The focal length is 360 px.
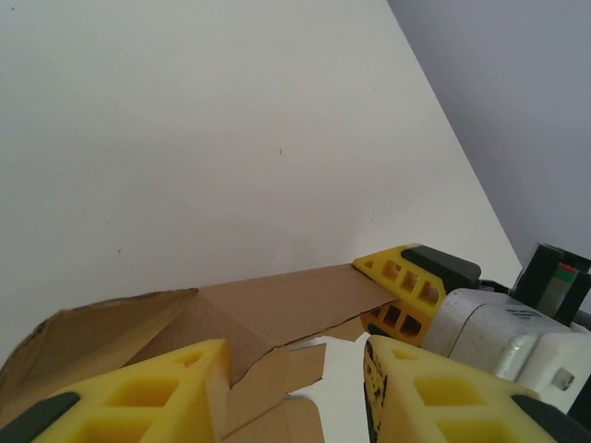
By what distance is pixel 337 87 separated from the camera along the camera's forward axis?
17.47 inches

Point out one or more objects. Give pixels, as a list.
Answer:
- raised panel (277, 305)

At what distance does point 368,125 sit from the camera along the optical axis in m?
0.460

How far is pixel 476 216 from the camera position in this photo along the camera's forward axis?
1.853 ft

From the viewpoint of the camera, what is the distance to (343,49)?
474mm

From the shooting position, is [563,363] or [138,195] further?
[138,195]

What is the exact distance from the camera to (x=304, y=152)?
37.8 cm

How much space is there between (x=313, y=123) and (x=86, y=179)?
0.238 meters

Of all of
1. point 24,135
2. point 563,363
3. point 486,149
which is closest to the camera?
point 563,363

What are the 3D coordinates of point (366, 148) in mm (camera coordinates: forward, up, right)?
(443, 90, 90)

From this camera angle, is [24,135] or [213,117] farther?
[213,117]

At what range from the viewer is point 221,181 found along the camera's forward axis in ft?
1.014

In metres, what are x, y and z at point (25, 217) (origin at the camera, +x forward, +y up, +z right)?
(0.220, 0.003, -0.164)

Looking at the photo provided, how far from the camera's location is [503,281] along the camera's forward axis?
562 millimetres

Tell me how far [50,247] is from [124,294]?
2.10 inches

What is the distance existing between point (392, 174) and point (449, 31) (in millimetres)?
309

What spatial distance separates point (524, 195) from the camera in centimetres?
61.9
